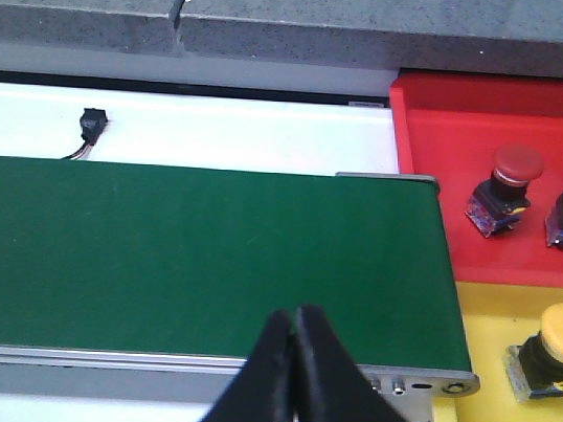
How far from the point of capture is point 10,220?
354mm

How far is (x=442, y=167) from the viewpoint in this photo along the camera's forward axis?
0.49m

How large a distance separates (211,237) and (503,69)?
0.34 metres

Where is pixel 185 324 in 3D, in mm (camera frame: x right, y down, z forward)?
(-57, 67, 309)

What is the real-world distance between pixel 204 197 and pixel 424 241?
0.16 meters

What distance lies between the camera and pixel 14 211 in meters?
0.36

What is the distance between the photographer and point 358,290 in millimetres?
327

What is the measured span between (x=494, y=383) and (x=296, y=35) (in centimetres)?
33.9

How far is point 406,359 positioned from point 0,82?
1.678 ft

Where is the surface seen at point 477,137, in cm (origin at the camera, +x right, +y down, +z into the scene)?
(19.9, -7.4, 52.1)

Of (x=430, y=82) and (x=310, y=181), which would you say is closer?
(x=310, y=181)

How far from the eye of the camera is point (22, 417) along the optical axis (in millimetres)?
340

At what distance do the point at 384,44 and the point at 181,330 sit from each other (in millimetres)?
329

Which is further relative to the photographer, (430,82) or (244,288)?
(430,82)

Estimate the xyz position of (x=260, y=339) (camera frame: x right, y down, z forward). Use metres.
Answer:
(-0.004, 0.024, 0.097)

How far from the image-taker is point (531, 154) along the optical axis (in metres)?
0.40

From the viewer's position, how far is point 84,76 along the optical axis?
0.56 m

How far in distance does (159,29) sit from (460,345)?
38.0cm

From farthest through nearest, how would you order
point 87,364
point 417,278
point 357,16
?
1. point 357,16
2. point 417,278
3. point 87,364

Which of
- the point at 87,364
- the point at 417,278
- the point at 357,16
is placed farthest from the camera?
the point at 357,16

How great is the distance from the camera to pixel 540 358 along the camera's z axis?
32.2 cm

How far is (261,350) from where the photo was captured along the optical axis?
0.303 ft
